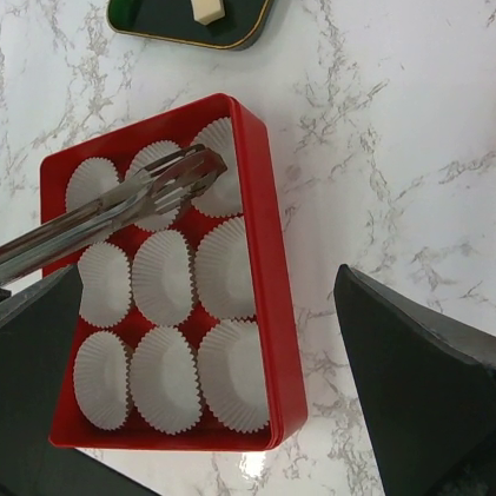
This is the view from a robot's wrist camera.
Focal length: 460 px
Input: The red box at x=178, y=125, left of the hand or right of it?
Output: Left, I think.
Input: How far is the cream cube at x=206, y=1 from the end of the gripper fingers (inches)?
Output: Close to 13.3 in.
Input: In this picture, how far from the camera is the red box at x=178, y=125 (inches)?
Output: I'd estimate 15.0 in.
